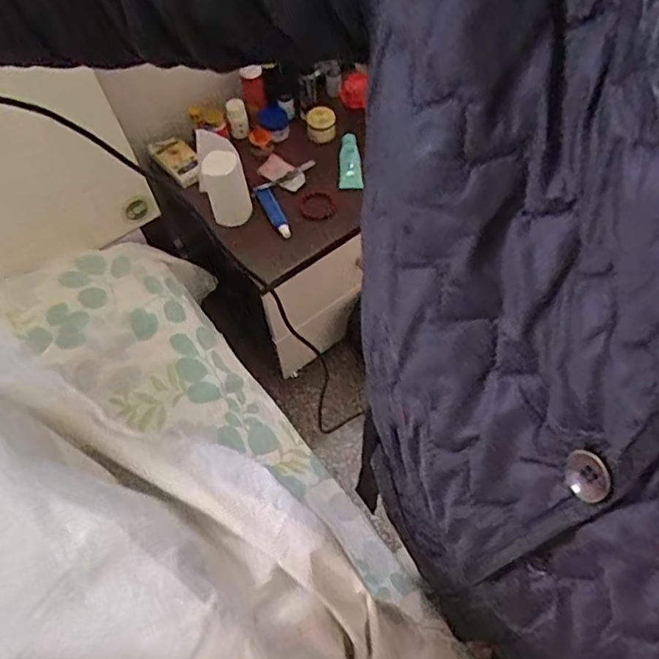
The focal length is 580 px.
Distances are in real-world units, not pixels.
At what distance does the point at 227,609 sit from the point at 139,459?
0.133 meters

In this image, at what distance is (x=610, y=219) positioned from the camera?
0.166m

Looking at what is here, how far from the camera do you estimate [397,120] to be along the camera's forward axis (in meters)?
0.211

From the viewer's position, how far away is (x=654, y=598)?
191 mm

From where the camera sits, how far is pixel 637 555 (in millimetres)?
193

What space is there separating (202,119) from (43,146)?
35.2cm

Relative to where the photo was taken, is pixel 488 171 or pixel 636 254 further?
pixel 488 171

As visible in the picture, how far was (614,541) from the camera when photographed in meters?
0.197

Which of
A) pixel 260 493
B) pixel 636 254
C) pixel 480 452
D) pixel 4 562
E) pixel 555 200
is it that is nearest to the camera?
pixel 636 254

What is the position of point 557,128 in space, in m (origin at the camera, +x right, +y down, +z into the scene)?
(0.072, -0.064, 0.184)

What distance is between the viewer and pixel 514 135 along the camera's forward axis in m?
0.190

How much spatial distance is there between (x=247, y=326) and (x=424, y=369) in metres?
1.126

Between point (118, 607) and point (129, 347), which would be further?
point (129, 347)

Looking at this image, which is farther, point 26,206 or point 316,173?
point 316,173

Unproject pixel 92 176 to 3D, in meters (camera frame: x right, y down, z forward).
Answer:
(-0.394, -0.253, 0.956)

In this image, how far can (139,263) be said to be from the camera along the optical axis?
3.150ft

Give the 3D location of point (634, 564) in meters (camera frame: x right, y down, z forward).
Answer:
(0.102, 0.078, 0.193)

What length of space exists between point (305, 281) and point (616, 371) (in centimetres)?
92.4

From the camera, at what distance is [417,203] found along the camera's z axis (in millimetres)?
207

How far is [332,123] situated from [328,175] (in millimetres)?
118

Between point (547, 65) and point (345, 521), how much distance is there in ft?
2.193

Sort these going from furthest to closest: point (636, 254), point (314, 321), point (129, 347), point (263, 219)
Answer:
point (314, 321) > point (263, 219) > point (129, 347) > point (636, 254)

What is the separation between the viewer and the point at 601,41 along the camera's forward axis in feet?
0.557
